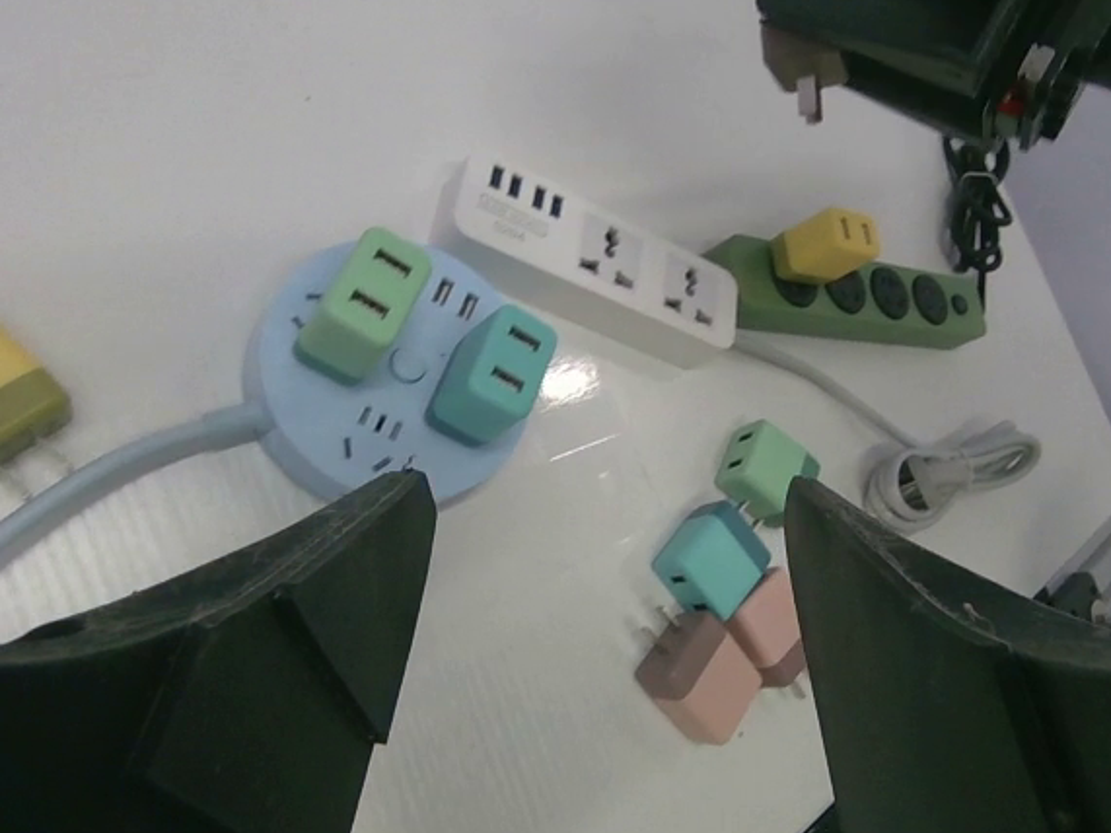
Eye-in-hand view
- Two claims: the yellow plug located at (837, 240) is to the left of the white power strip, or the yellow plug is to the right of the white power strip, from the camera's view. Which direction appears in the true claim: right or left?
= right
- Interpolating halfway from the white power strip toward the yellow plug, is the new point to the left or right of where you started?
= right
